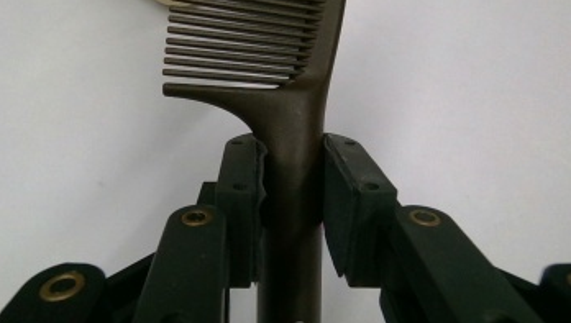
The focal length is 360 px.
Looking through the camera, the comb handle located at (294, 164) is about 9.8 cm away.
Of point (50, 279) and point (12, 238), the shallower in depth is point (50, 279).
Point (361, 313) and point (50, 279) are 12.1 cm apart.
